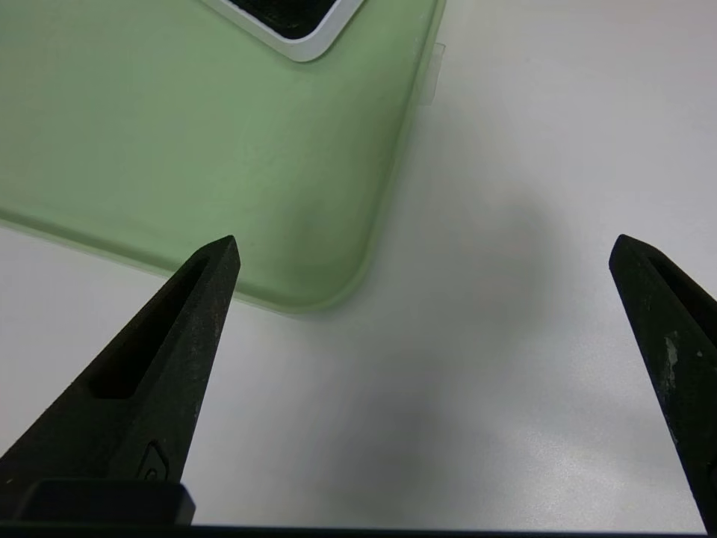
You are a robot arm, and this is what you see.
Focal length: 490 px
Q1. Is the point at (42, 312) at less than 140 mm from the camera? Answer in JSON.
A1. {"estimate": false}

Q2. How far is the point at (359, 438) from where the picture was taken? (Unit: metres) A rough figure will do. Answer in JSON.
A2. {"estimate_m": 0.21}

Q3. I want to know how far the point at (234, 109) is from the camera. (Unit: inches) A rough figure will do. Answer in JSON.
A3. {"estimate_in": 10}

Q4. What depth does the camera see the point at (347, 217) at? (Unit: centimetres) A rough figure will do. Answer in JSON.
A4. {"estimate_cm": 23}

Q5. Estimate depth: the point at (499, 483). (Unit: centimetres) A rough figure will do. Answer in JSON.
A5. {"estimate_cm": 20}

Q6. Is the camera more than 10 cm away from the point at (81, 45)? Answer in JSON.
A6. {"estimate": true}

